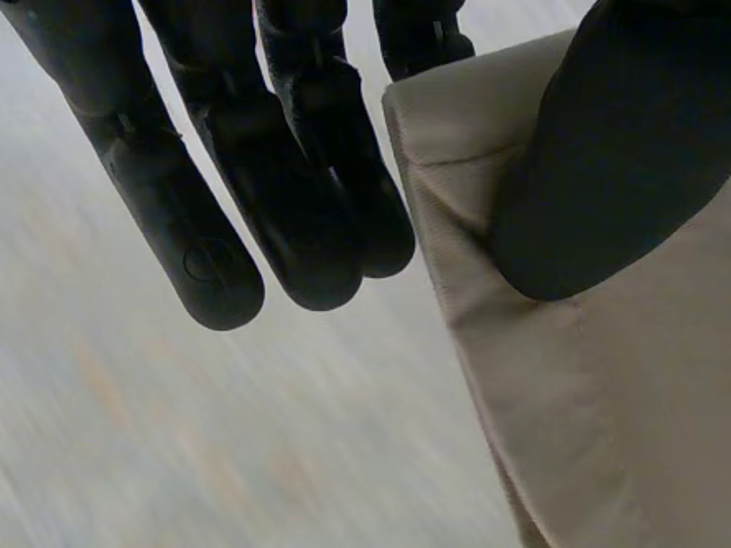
Prompt: Which one is more in the foreground, the surface at (372,78) or the surface at (200,344)?
A. the surface at (372,78)
B. the surface at (200,344)
Response: B

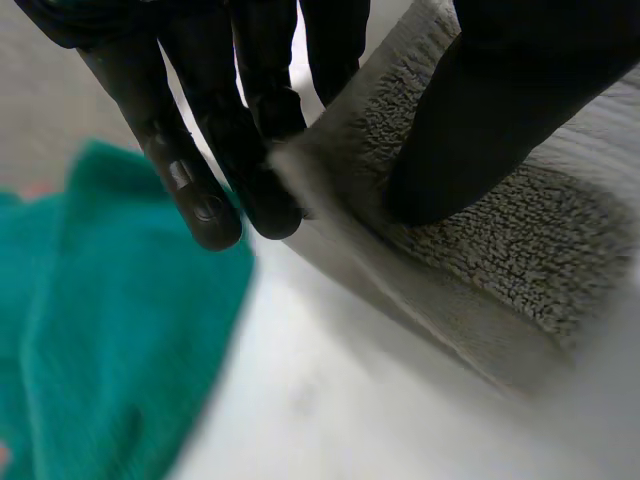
Prompt: Which one is more in the foreground, the surface at (350,296) or the surface at (65,298)?
A. the surface at (350,296)
B. the surface at (65,298)
Response: A

